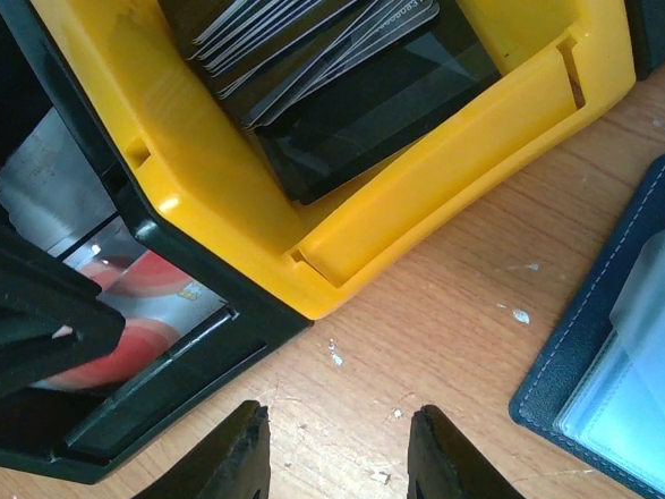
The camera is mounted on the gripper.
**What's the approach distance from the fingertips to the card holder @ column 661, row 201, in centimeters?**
About 6.9 cm.

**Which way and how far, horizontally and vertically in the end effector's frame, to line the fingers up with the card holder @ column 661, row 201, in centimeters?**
Right 10.3 cm, then up 2.7 cm.

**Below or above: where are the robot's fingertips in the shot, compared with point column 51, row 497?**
Above.

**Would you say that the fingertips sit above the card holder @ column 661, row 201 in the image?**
No.

